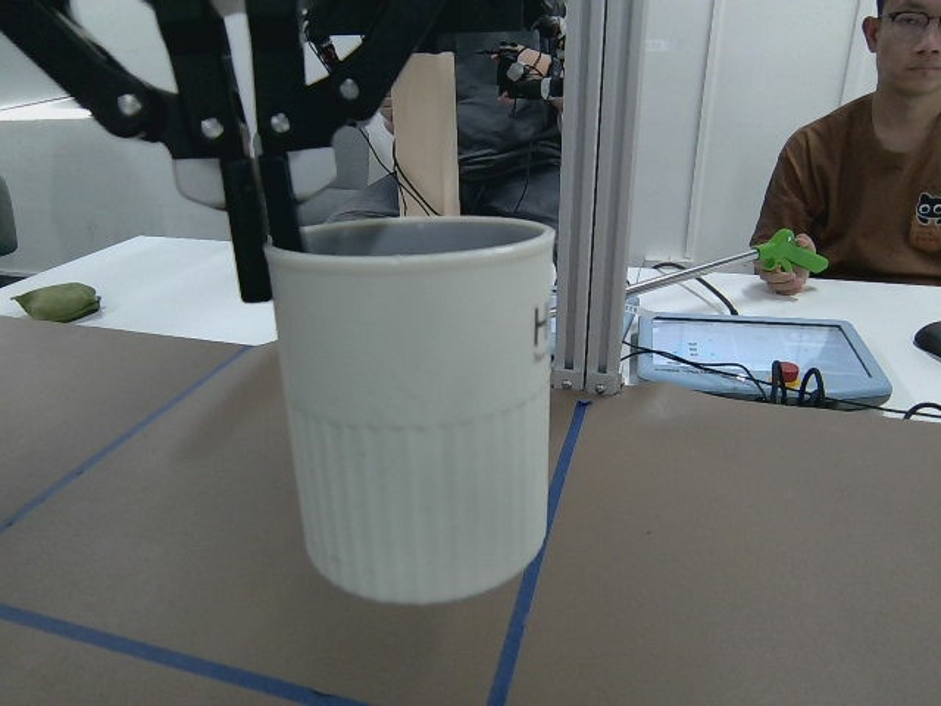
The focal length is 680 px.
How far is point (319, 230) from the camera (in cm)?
25.1
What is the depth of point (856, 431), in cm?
60.0
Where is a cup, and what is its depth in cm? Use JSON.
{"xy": [413, 319], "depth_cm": 19.0}
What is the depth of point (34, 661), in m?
0.398
